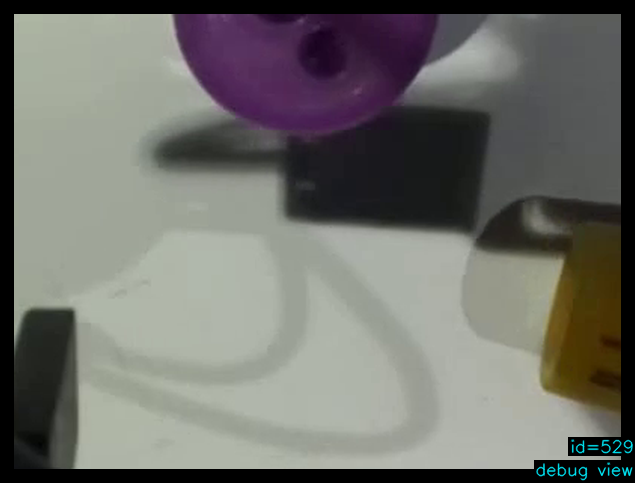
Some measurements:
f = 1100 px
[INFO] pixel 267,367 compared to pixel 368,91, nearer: pixel 368,91
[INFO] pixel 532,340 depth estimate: 27.4 centimetres
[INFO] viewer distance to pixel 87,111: 25.6 centimetres
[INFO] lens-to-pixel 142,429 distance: 29.2 centimetres
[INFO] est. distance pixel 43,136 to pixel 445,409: 12.0 centimetres
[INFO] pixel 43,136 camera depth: 26.0 centimetres
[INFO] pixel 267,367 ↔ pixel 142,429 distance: 4.0 centimetres
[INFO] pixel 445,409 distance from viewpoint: 28.3 centimetres
